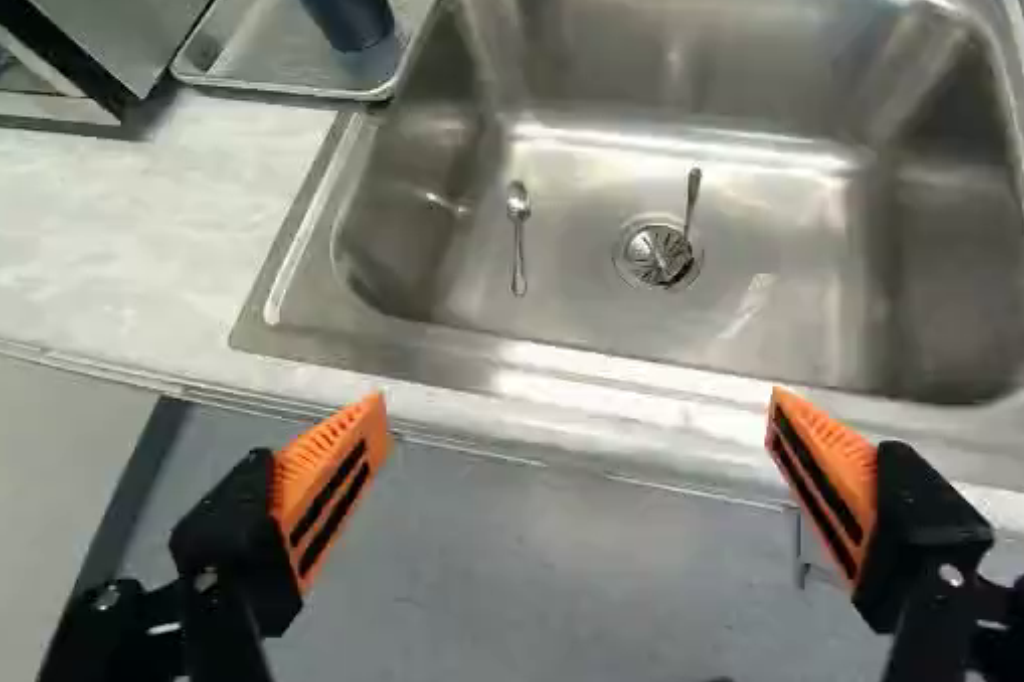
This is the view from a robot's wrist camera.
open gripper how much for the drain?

About 110 mm.

